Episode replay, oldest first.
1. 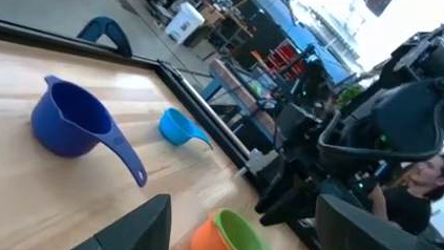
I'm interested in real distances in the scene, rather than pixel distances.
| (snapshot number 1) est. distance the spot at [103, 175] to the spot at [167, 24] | 481 centimetres. |
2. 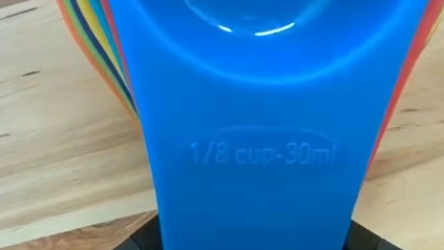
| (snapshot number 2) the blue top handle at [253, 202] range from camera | 6 centimetres. |
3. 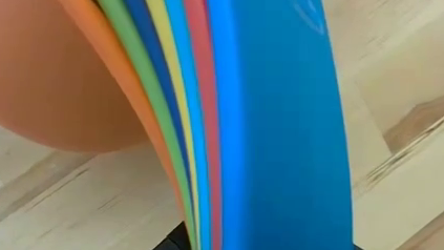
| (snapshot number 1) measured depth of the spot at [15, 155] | 30 centimetres. |
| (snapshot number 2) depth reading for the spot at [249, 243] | 6 centimetres. |
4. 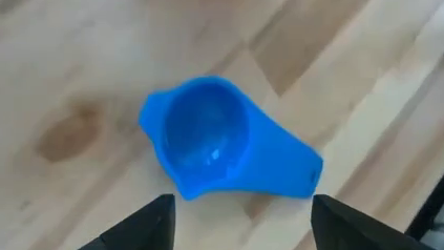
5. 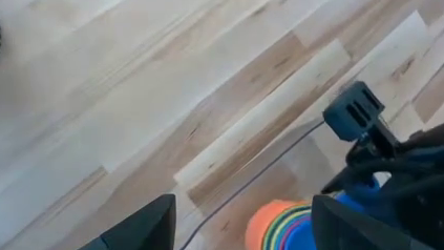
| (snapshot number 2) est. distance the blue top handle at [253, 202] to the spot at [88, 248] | 11 centimetres. |
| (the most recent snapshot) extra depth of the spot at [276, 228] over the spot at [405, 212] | 9 centimetres. |
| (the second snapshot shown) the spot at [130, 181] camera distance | 14 centimetres. |
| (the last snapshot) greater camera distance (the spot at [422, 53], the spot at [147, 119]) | The spot at [422, 53]. |
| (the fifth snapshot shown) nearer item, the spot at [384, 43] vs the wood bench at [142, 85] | The wood bench at [142, 85]. |
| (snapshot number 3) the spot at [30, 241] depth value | 13 centimetres. |
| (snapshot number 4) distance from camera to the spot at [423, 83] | 29 centimetres. |
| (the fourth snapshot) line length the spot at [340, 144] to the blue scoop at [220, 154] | 11 centimetres. |
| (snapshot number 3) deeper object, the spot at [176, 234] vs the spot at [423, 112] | The spot at [423, 112]. |
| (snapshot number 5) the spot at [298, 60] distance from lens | 43 centimetres. |
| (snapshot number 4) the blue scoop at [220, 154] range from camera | 18 centimetres. |
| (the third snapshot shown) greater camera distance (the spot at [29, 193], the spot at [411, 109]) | The spot at [411, 109]. |
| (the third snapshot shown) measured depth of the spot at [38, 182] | 13 centimetres. |
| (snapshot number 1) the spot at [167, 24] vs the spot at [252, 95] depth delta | 301 centimetres. |
